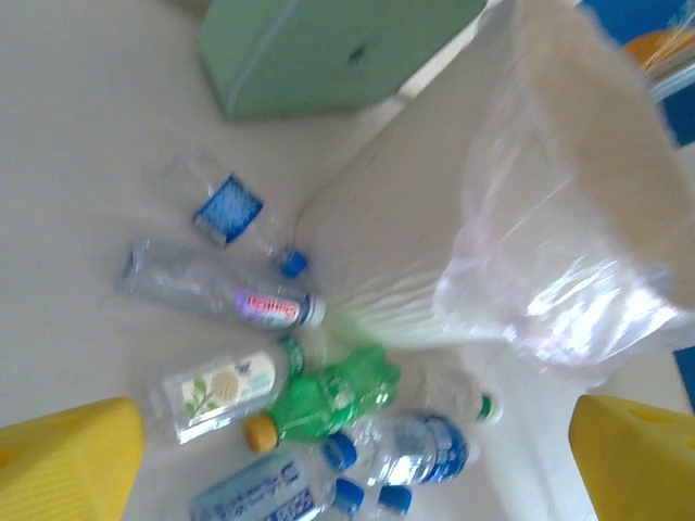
**Question:** Measure the straight-line distance from the green bottle at pixel <324, 401> to the blue cap at pixel <339, 449>. Use centimeters. Tell me briefly.
**Answer:** I'd say 5.1 cm.

**Question:** How much jaw opening does the green bottle at pixel <324, 401> require? Use centimeters. Tell me briefly.
**Answer:** Somewhere near 5.3 cm.

**Question:** How far is the blue cap at pixel <339, 449> from where the picture was taken? Use centimeters. Tell me briefly.
**Answer:** I'd say 37.9 cm.

**Question:** Would the blue cap at pixel <339, 449> make it through a 4 cm-wide passage?
**Answer:** yes

